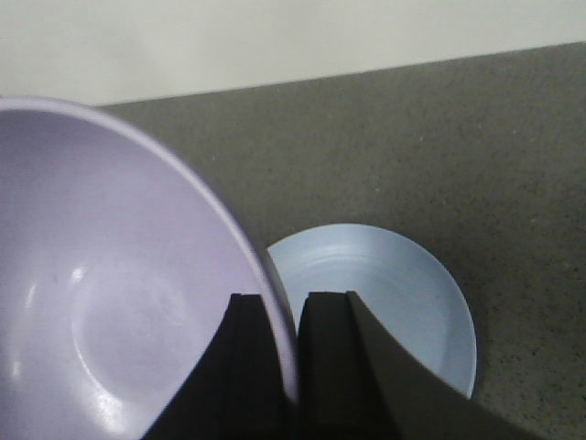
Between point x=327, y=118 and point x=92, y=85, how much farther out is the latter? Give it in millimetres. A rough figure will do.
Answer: about 210 mm
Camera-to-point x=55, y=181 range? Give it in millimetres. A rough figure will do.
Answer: about 140 mm
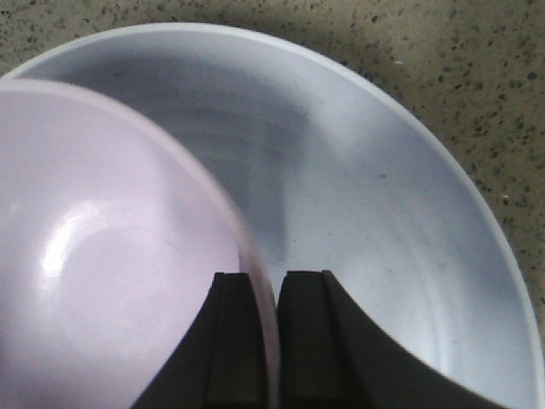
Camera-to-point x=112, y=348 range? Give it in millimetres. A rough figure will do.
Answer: about 159 mm
